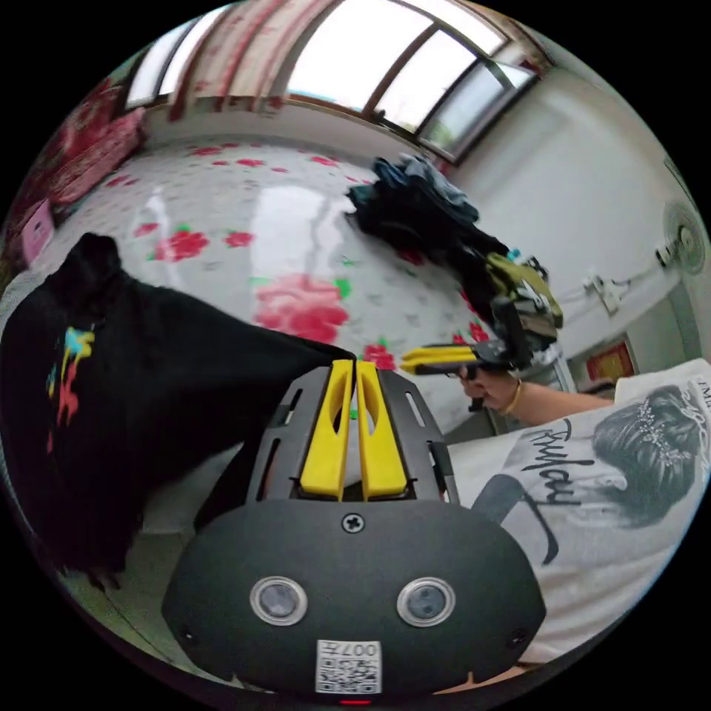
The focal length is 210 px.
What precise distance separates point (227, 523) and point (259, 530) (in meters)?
0.011

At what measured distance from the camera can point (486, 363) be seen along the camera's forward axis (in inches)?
10.68

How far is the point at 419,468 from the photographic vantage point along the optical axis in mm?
66

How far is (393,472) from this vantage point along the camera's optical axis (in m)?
0.065

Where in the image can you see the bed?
(244, 222)

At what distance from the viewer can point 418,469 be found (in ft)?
0.214

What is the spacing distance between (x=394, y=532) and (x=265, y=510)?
36mm

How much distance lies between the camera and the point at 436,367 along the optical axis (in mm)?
266

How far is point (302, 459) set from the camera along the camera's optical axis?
67 millimetres

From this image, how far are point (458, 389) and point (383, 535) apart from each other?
1.868 ft

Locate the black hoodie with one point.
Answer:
[148,385]

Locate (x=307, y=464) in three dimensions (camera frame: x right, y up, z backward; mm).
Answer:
(-18, -36, -67)

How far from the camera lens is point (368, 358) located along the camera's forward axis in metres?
0.477

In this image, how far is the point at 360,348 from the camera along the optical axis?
47.8cm

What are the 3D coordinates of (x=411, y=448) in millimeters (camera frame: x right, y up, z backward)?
(20, -32, -73)
